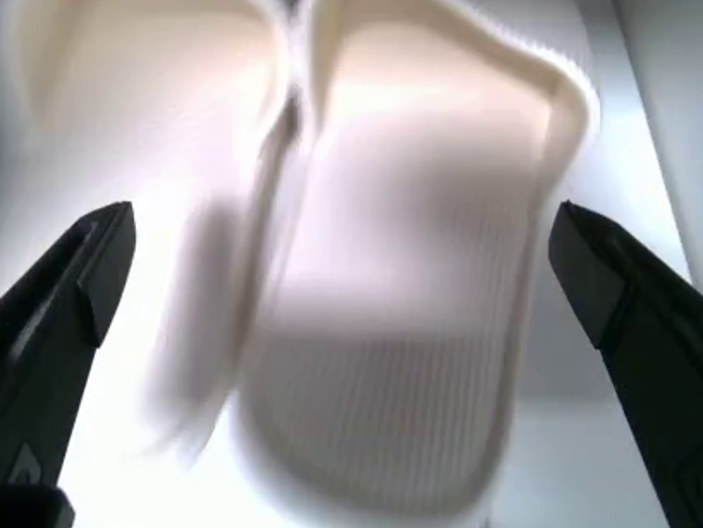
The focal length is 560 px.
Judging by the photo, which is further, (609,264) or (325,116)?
(325,116)

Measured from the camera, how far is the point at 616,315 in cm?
10.4

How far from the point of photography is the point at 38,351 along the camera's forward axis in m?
0.078

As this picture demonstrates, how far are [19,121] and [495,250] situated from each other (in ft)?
0.483

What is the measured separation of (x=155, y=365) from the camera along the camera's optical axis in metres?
0.139

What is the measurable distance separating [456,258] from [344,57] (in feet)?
0.249

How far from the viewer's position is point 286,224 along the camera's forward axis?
0.513ft

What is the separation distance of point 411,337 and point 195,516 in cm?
6.7

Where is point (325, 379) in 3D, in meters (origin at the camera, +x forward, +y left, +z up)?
(0.139, 0.007, -0.028)

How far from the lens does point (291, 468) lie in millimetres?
127

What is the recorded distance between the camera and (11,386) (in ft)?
0.234

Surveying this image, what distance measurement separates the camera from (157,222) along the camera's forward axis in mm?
154

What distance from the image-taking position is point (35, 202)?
0.505 ft

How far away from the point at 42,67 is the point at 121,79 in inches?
0.94

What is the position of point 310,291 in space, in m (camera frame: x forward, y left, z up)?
(0.149, 0.012, -0.007)

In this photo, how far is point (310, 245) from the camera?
15.4 centimetres

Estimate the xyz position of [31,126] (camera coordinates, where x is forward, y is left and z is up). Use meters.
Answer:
(0.163, 0.099, 0.042)

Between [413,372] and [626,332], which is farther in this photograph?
[413,372]

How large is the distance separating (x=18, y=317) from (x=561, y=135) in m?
0.151

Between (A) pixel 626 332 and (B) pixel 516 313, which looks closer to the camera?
(A) pixel 626 332
